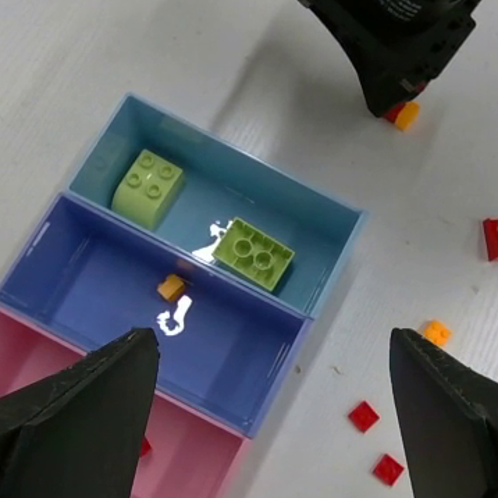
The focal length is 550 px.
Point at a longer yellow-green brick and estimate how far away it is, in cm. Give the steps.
Location: (255, 251)
Endpoints: (223, 236), (283, 272)
Apparent size = sqrt((283 - 223)^2 + (272 - 236)^2) = 70 px
Real size ≈ 4.8 cm
Depth = focal length * real size / apparent size = 550 * 4.8 / 70 = 37.7 cm
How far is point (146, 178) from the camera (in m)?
0.372
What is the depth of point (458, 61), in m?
0.437
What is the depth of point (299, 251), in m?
0.391
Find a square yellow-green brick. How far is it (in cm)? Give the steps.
Location: (149, 184)
Endpoints: (123, 177), (171, 202)
Apparent size = sqrt((171 - 123)^2 + (202 - 177)^2) = 54 px
Real size ≈ 3.6 cm
Depth = focal length * real size / apparent size = 550 * 3.6 / 54 = 36.7 cm
